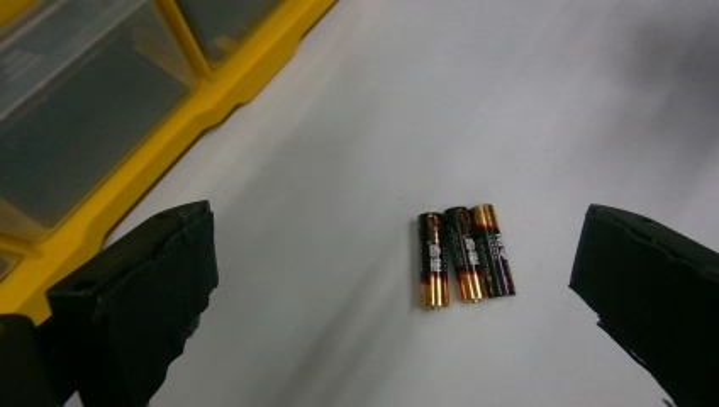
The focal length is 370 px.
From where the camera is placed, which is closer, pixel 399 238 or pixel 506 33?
pixel 399 238

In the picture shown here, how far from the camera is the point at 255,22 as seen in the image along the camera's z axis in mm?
215

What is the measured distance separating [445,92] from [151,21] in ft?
0.547

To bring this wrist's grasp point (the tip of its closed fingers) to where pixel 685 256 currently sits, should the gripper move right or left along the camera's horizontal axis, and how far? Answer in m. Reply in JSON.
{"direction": "right", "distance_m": 0.048}

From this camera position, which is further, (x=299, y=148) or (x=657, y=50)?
(x=657, y=50)

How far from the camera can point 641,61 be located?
25.1 cm

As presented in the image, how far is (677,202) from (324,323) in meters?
0.215

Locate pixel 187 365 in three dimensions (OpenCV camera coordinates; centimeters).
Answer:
(-8.3, 7.9, 17.7)

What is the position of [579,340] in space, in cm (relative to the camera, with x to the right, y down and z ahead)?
(11.3, 7.0, 18.6)

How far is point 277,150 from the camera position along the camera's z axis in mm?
220

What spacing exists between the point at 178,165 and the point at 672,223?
28.8 cm

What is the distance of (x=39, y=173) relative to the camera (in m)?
0.153

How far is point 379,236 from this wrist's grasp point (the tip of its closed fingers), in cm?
9.1

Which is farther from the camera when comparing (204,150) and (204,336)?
(204,150)

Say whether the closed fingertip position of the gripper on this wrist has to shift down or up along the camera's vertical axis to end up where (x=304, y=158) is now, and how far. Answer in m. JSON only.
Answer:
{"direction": "up", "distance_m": 0.033}

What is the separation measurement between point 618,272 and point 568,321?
13.3cm

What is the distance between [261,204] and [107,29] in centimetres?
10.5

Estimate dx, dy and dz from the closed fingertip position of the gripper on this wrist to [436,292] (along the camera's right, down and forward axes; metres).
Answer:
(0.028, 0.038, 0.069)

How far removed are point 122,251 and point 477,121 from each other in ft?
0.691

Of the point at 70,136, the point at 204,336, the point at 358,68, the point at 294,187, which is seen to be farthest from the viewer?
the point at 358,68

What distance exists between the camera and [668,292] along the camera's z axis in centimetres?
6.7

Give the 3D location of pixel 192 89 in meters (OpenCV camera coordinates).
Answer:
(-0.091, -0.063, 0.201)

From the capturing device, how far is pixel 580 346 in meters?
0.185

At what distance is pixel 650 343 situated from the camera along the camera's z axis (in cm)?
7.2

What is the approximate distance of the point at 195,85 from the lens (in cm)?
20.2

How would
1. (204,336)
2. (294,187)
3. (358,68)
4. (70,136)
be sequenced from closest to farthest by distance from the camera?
(70,136) < (204,336) < (294,187) < (358,68)

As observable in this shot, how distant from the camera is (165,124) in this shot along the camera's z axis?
196 mm
